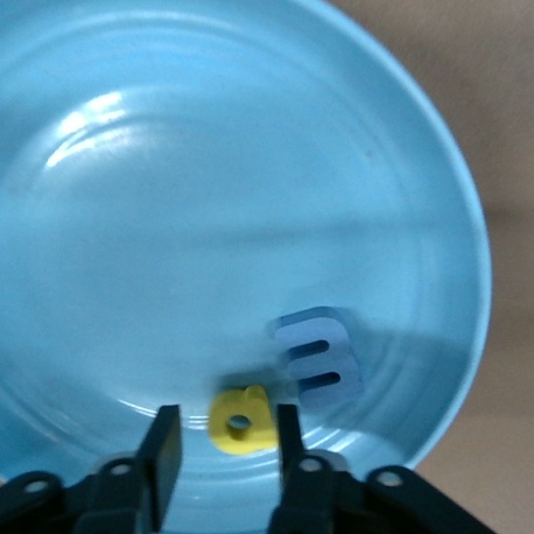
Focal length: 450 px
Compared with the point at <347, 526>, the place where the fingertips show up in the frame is higher.
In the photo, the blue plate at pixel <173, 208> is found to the left of the gripper.
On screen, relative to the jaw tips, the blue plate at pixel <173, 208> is higher.
